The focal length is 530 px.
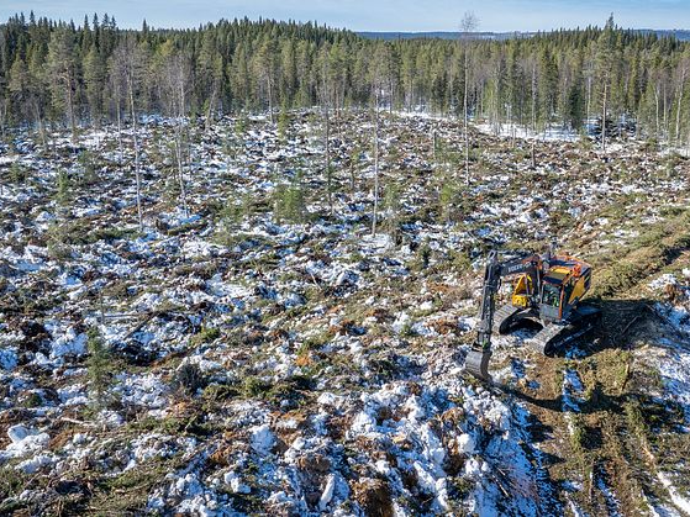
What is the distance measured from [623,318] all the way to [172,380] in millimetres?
13804

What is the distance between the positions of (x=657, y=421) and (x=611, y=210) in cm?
2160

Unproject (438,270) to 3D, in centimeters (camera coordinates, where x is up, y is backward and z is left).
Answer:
(-56, -2428, -429)

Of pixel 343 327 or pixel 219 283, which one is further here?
pixel 219 283

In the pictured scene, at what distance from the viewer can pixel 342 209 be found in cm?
3425

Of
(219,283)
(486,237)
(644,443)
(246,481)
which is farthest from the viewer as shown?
(486,237)

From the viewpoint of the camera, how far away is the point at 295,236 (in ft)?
97.8

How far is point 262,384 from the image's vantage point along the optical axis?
1406cm

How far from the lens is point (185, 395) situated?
14100 mm

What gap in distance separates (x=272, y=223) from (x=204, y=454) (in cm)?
2194

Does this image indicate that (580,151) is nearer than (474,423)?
No

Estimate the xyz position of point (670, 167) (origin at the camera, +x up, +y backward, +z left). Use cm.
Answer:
(725, -4192, -2587)

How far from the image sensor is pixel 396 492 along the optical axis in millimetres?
10186

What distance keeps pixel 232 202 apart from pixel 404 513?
25.8 meters

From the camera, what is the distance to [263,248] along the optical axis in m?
28.0

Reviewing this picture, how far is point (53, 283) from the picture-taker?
23684mm

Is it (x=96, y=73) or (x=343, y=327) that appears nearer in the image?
(x=343, y=327)

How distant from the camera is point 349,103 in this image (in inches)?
2864

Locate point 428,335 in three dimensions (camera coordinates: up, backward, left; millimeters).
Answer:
(-2425, -16817, -2661)

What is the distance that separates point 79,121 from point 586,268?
6628 centimetres

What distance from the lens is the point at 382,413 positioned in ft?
40.3

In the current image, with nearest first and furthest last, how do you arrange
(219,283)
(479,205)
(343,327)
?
(343,327)
(219,283)
(479,205)

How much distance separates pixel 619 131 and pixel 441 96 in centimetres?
2446
